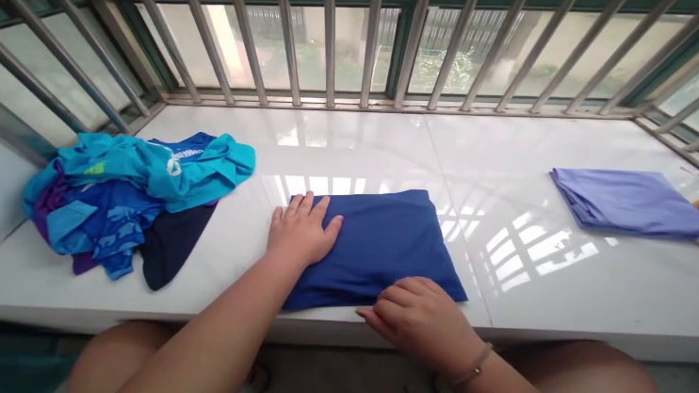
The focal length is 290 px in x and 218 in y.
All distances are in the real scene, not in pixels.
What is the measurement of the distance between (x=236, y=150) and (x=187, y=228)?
0.759 feet

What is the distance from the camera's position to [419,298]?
403 millimetres

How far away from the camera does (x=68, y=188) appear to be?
0.52 metres

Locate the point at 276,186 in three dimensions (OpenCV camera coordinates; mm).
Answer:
(-333, -65, 1338)

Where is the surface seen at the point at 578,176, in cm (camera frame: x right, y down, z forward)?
(49.7, -6.1, 65.3)

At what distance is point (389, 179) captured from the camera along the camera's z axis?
4.381 feet

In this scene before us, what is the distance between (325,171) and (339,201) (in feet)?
2.28

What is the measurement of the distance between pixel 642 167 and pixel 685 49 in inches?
15.72

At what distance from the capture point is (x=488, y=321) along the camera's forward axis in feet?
1.58

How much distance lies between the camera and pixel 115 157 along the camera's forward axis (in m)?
0.51

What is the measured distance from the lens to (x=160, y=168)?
0.50 m

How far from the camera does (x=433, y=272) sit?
1.591 feet

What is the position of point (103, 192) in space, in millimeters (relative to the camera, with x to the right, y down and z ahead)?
(-434, -10, 506)

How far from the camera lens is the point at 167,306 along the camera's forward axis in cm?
47.8

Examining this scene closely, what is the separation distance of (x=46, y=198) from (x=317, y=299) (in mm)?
513

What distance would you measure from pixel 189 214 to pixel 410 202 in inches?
16.56

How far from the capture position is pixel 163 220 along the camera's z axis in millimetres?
545

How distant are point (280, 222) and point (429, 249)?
0.26 metres
